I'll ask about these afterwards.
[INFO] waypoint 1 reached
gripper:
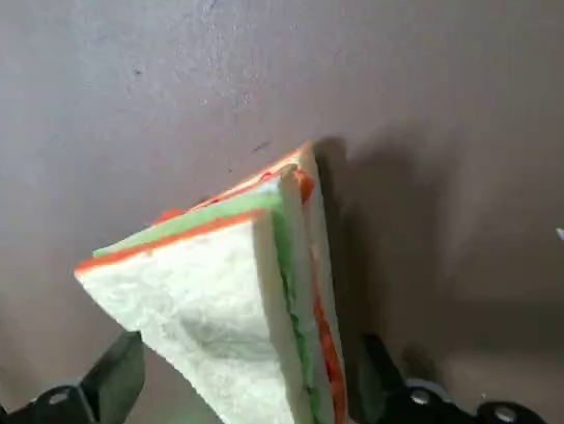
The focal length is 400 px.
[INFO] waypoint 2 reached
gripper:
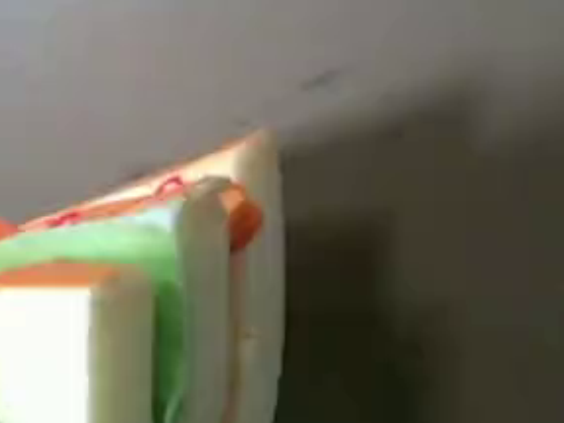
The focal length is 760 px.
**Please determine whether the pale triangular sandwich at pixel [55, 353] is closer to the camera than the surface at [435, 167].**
Yes.

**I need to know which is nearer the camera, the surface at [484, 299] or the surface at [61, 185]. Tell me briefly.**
Pretty sure it's the surface at [484, 299].

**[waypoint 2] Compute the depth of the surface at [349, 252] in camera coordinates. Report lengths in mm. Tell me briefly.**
Close to 160 mm.

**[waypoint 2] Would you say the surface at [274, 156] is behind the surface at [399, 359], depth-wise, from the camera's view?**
No.

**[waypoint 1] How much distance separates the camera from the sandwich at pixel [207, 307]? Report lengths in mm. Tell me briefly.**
Close to 139 mm.

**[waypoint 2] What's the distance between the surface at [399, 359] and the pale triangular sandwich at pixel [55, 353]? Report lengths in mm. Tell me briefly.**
About 85 mm apart.

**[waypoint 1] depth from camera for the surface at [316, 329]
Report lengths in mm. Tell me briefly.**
The camera is 150 mm from the surface at [316, 329].

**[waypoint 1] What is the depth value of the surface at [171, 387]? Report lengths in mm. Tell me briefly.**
305 mm or so.

